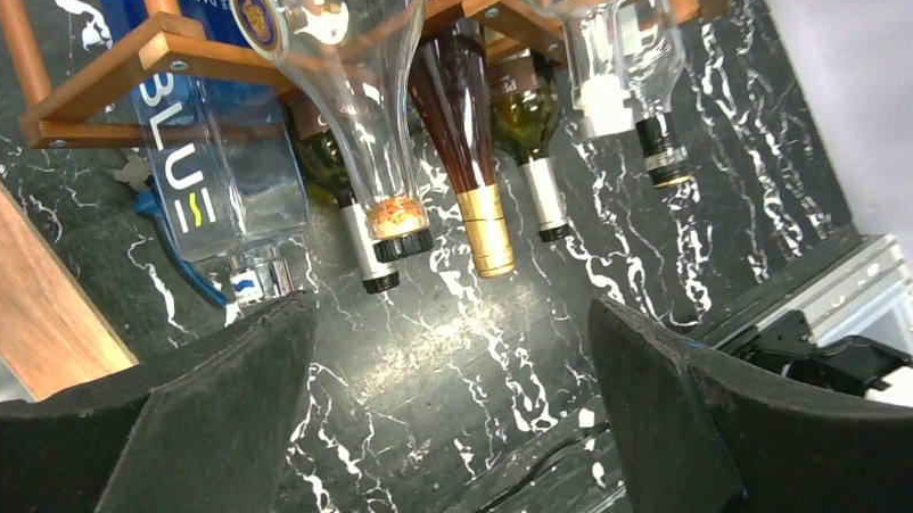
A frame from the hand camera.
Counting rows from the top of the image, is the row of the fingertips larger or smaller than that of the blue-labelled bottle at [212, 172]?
The row number is larger for the fingertips.
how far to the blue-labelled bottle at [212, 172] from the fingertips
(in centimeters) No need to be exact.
Around 18 centimeters, I'd say.
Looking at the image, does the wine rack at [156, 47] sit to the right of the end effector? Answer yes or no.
no
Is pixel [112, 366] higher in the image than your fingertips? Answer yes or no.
No.
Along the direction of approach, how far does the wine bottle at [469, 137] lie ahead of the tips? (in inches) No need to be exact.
7 inches or so.
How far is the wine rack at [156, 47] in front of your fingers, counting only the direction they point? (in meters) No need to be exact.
0.11 meters more.
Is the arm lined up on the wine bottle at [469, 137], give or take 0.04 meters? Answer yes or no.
no
